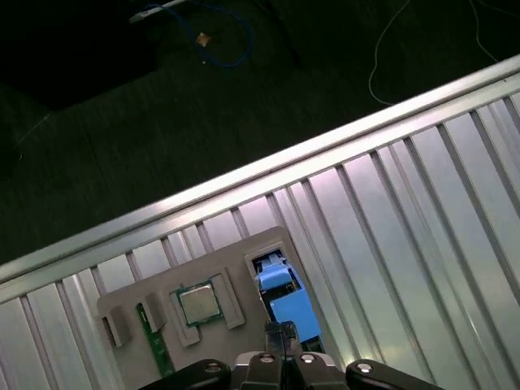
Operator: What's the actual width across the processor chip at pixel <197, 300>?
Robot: roughly 0.033 m
